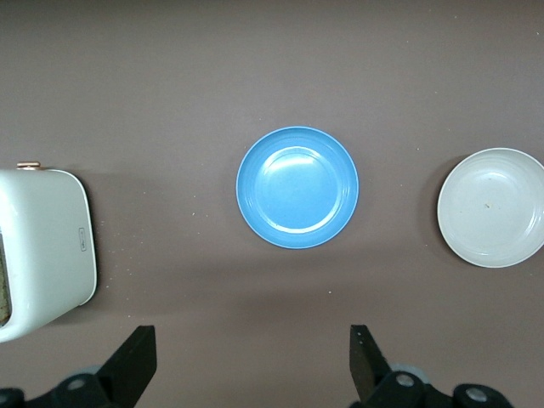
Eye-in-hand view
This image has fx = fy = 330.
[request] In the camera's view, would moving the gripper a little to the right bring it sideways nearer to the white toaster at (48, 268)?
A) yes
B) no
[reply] B
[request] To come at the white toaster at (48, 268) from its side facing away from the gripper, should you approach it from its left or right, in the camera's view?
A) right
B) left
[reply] B
